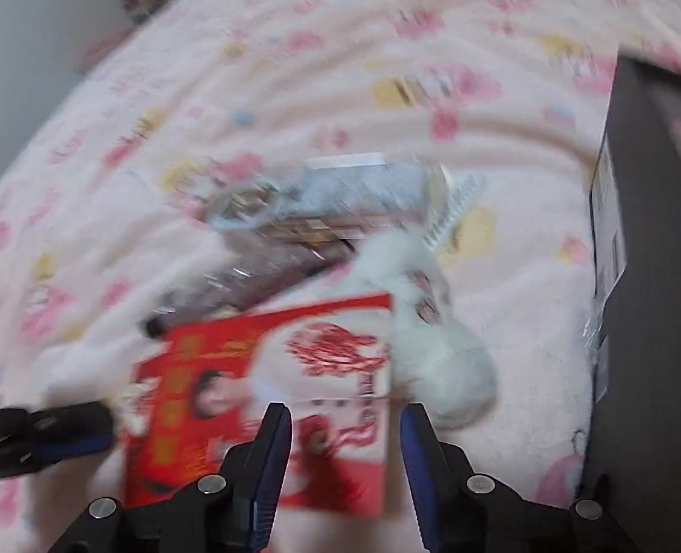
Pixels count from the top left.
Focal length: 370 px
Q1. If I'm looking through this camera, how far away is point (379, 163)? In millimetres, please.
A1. 241 millimetres

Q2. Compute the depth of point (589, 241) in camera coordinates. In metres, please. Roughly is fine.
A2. 0.18 metres

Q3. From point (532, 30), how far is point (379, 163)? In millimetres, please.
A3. 270 millimetres

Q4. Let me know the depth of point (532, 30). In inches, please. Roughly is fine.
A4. 12 inches

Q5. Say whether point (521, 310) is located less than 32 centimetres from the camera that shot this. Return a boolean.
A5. true

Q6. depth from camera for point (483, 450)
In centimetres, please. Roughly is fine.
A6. 13 centimetres

